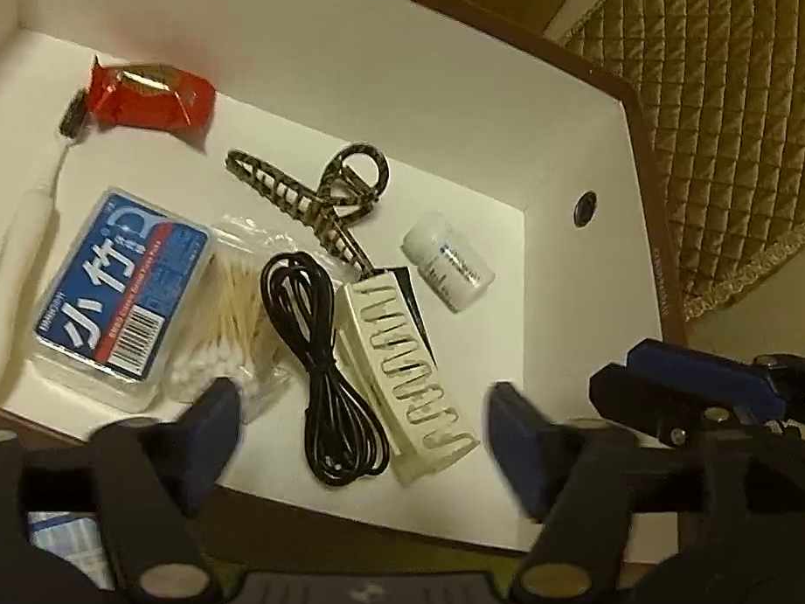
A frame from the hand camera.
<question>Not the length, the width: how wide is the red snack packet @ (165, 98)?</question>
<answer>1.3 inches</answer>
